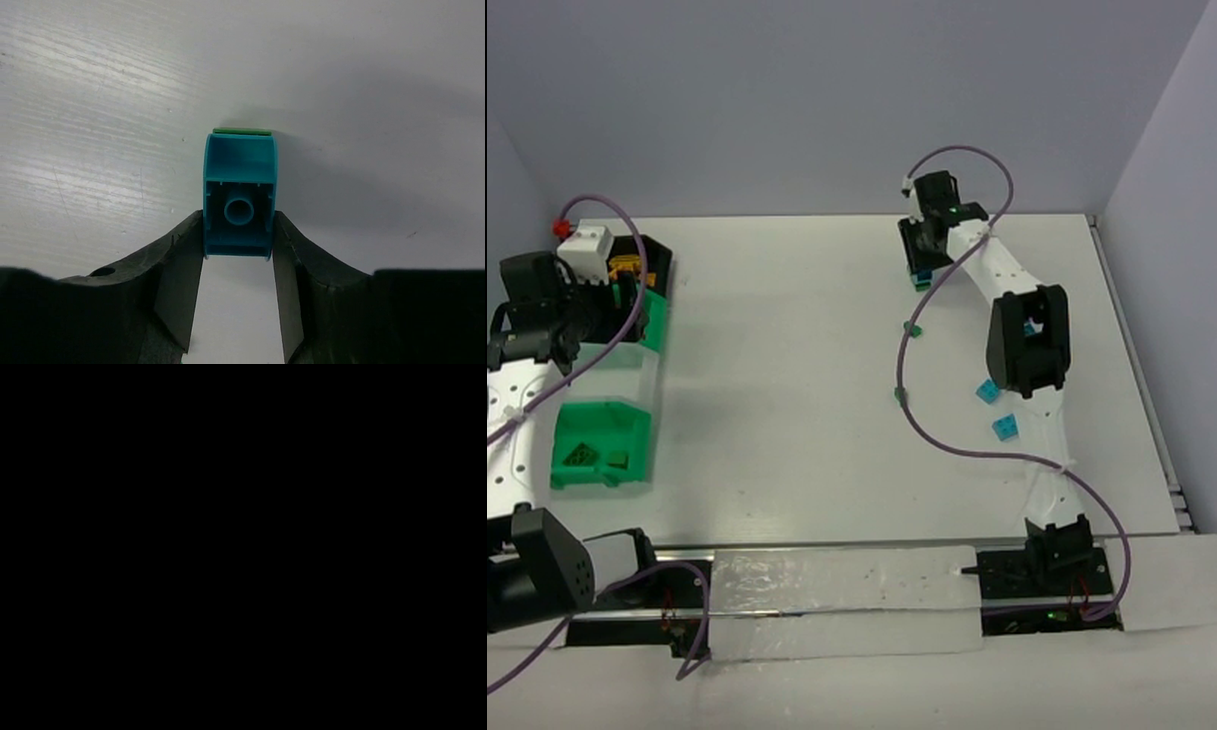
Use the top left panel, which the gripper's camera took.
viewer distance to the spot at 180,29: 15.4 cm
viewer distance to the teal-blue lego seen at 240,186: 13.7 cm
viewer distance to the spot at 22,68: 15.7 cm
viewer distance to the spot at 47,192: 17.7 cm
